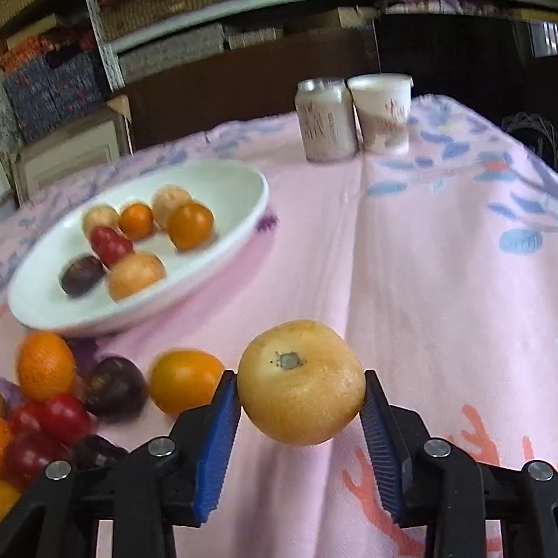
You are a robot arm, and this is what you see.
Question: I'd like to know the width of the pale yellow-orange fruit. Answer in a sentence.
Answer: I'd put it at 3.9 centimetres.

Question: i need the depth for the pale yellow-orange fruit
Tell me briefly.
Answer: Close to 10.3 centimetres.

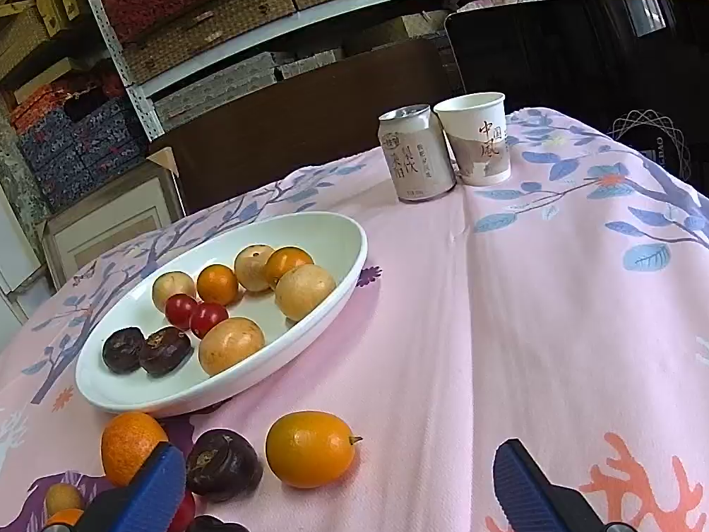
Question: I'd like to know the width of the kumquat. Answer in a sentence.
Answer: I'd put it at 4.1 centimetres.

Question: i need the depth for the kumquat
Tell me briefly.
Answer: Close to 18.3 centimetres.

